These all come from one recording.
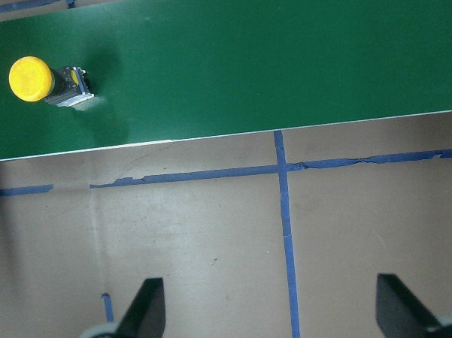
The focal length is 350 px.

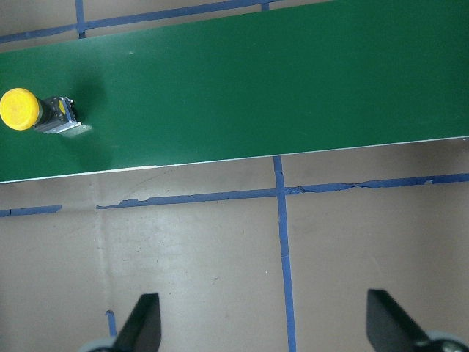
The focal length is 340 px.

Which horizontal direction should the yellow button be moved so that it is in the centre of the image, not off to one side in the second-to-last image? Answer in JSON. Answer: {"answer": "right"}
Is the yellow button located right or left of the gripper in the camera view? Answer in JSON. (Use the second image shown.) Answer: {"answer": "left"}
